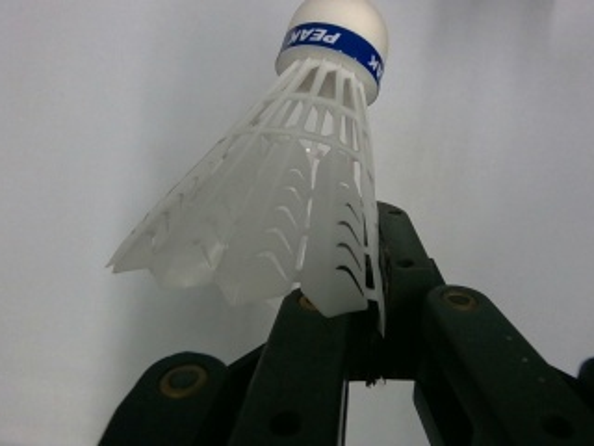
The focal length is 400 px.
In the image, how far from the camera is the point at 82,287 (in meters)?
0.236

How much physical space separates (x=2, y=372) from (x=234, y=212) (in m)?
0.236

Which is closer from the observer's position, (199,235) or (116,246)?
(199,235)

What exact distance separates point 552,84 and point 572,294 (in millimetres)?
117

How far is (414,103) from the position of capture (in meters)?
0.219

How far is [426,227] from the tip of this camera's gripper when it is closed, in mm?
119

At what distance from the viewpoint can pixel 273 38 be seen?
22.6 cm

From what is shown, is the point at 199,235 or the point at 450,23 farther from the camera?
the point at 450,23

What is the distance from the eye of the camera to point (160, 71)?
23.2 cm

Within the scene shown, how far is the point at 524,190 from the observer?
21.4 centimetres

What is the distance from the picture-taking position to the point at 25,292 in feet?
0.785

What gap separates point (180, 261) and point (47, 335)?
0.650 ft

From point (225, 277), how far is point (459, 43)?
0.658 feet

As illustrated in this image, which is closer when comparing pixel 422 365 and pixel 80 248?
pixel 422 365

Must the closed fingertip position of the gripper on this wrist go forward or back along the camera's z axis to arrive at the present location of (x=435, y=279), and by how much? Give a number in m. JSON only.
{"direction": "back", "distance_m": 0.031}

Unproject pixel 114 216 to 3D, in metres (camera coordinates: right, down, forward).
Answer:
(-0.102, -0.004, 0.235)

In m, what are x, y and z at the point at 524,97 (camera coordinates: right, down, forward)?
(0.126, -0.069, 0.213)

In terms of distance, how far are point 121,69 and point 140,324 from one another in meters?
0.144

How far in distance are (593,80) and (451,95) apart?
0.078 m

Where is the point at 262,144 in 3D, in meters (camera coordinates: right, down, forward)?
(-0.007, -0.016, 0.082)

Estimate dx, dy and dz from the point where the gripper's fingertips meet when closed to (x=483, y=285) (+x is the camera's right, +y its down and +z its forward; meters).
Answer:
(0.085, 0.027, 0.103)

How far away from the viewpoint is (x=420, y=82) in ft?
0.718

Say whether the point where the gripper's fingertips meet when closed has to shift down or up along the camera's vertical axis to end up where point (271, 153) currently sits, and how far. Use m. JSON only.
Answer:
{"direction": "up", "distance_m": 0.022}

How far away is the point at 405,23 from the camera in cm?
22.0

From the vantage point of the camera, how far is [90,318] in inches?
9.28
